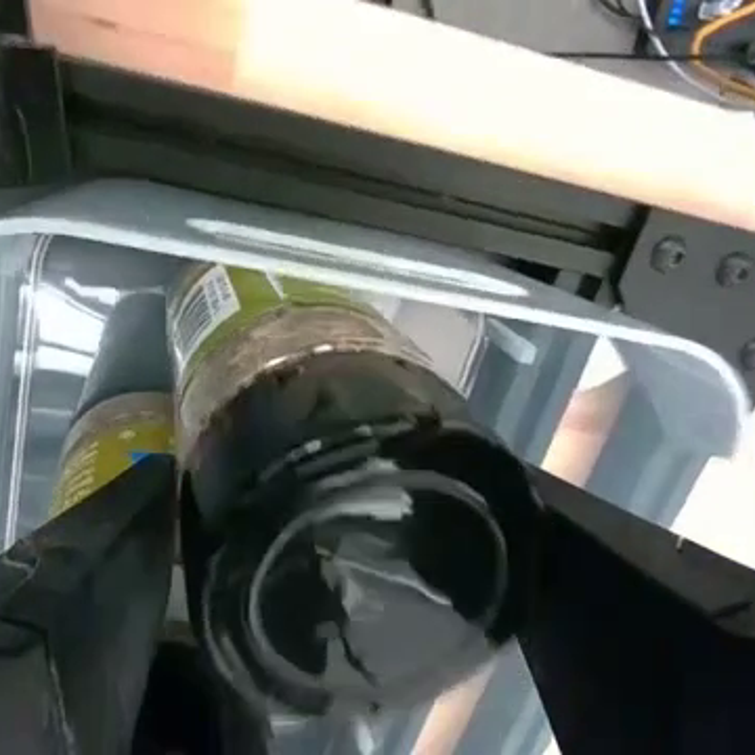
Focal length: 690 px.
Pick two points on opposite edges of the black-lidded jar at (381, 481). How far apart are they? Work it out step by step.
True size: about 4.2 cm
Edge pixels: (183, 494), (522, 472)
Size in the image = sqrt((522 - 183)^2 + (494 - 472)^2) = 340 px
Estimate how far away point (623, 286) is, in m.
0.17
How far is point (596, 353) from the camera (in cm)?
18.1
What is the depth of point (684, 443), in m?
0.19
